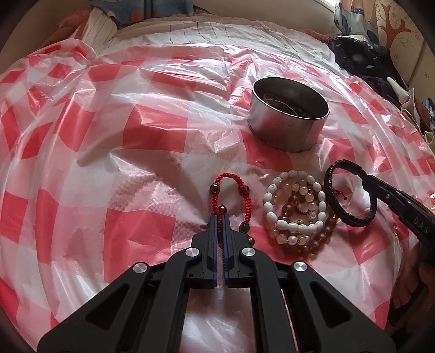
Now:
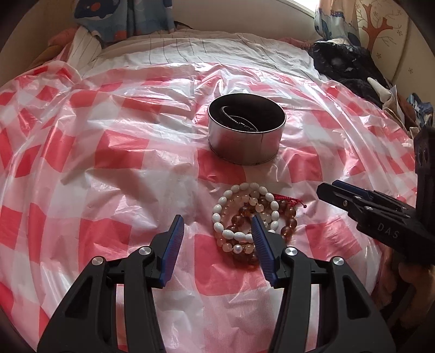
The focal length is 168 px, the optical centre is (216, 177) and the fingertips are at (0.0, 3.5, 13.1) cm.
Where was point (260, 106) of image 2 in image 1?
[301, 93]
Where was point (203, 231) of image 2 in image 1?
[252, 221]
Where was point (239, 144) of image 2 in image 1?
[288, 129]
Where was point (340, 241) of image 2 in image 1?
[373, 235]
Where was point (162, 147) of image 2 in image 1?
[203, 127]
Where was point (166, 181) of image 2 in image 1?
[213, 165]
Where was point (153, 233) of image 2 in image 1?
[200, 227]
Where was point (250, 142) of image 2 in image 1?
[298, 128]
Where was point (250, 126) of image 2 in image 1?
[291, 112]
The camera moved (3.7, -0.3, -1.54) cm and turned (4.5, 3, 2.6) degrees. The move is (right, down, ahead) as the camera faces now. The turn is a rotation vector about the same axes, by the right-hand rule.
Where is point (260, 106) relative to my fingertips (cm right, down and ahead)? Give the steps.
In image 1: (301, 93)
Lens distortion: too large to triangulate
Estimated depth ≈ 21.9 cm
Right of the camera ≈ 6.3 cm
Down from the camera ≈ -10.1 cm
From the fingertips = (right, down, depth) − fingertips = (6.3, -10.1, 21.9) − (0.0, 3.5, 13.1) = (6.3, -13.6, 8.8) cm
Between the fingers? no
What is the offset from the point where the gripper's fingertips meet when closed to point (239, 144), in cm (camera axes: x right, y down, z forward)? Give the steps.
In image 1: (288, 129)
Lens distortion: too large to triangulate
Estimated depth ≈ 17.5 cm
Right of the camera = (x − centre x) × depth / focal length = (239 − 216) × 17.5 / 168 = 2.4 cm
Down from the camera = (y − centre y) × depth / focal length = (144 − 177) × 17.5 / 168 = -3.4 cm
From the fingertips = (right, down, depth) − fingertips = (2.4, -3.4, 17.5) − (0.0, 3.5, 13.1) = (2.4, -6.9, 4.4) cm
Between the fingers? no
